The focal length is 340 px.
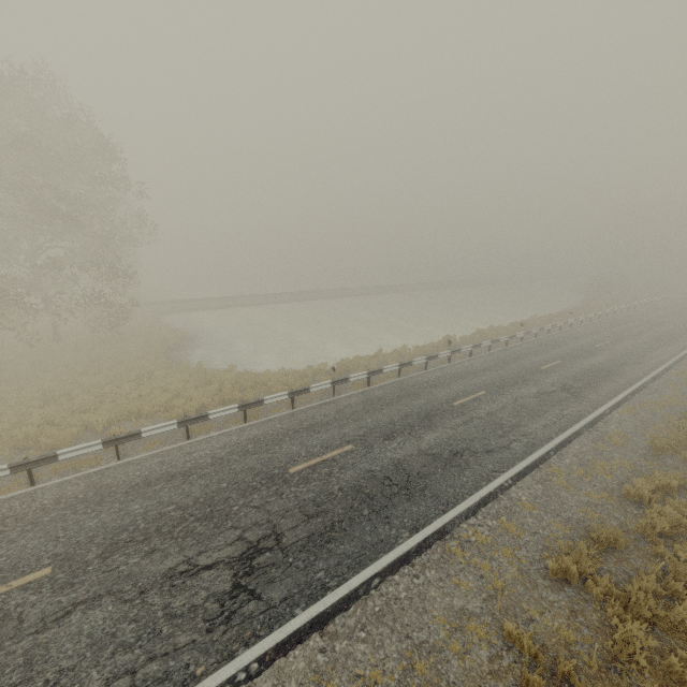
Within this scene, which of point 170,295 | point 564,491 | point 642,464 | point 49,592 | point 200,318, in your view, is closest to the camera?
point 49,592

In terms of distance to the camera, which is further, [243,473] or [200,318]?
[200,318]

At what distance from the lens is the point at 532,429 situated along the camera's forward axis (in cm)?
1203

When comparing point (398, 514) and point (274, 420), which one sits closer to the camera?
point (398, 514)

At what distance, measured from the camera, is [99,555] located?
22.9 ft

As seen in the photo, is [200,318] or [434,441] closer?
[434,441]

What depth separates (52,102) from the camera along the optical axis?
73.6 ft

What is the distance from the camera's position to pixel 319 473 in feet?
31.3

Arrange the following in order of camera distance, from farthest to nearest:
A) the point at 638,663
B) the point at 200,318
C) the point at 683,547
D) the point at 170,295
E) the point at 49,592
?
1. the point at 170,295
2. the point at 200,318
3. the point at 683,547
4. the point at 49,592
5. the point at 638,663

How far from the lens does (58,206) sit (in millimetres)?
19844

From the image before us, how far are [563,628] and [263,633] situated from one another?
499 centimetres

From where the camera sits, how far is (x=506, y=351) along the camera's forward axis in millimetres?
21562

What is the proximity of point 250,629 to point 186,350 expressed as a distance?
20.7 meters

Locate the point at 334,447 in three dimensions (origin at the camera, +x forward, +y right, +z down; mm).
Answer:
(10867, -289, 3277)

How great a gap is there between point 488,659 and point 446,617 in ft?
2.67

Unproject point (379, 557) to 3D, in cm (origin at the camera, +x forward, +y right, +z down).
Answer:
(707, 74, 441)

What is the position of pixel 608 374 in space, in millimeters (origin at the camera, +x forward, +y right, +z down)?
(17438, 13432, 1553)

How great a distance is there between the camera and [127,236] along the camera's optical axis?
26969 millimetres

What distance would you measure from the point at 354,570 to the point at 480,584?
2.45 metres

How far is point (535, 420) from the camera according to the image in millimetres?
12695

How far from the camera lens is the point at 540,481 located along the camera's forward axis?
31.7 feet

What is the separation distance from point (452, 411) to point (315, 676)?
9590 millimetres
